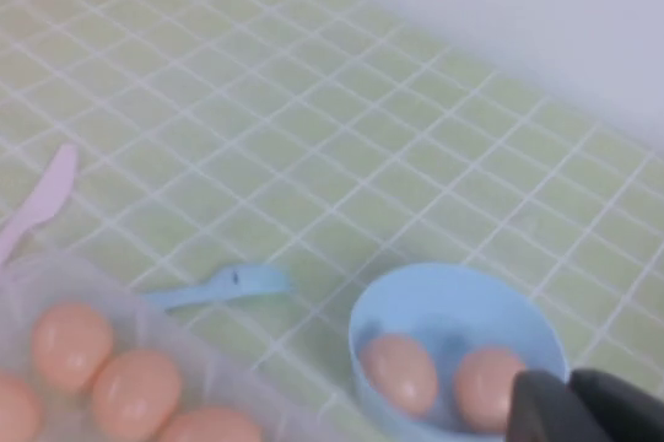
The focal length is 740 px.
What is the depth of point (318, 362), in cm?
44.2
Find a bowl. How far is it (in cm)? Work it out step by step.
Pixel: (448, 306)
Edges: (381, 426), (509, 286)
Apparent span = √((509 - 381)² + (426 - 286)²) = 190 px
Actual span ≈ 11.2 cm
Depth = focal length × actual span / apparent span = 740 × 11.2 / 190 = 43.6 cm
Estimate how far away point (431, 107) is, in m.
0.608
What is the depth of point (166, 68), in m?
0.605
